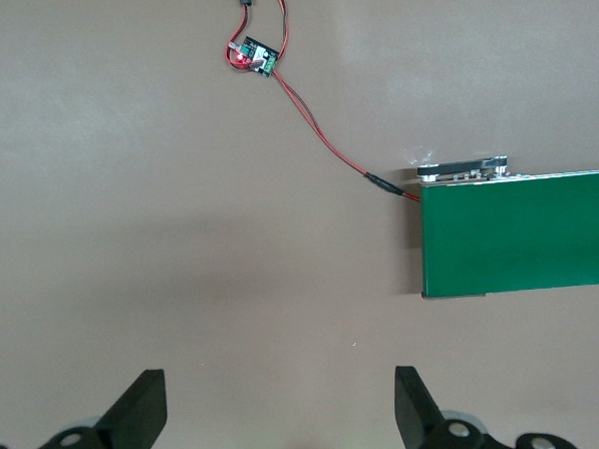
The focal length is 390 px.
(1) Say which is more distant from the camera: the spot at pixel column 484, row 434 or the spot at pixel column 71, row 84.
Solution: the spot at pixel column 71, row 84
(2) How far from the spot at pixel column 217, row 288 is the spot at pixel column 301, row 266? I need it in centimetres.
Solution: approximately 13.6 cm
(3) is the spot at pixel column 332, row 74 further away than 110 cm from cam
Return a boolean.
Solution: false
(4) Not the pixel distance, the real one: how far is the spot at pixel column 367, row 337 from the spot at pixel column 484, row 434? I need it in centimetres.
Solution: approximately 52.0 cm
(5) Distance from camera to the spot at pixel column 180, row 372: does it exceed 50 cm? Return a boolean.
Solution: true
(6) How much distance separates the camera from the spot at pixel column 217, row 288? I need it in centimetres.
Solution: approximately 60.5 cm
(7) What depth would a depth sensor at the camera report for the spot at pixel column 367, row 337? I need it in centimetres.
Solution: approximately 60.8 cm
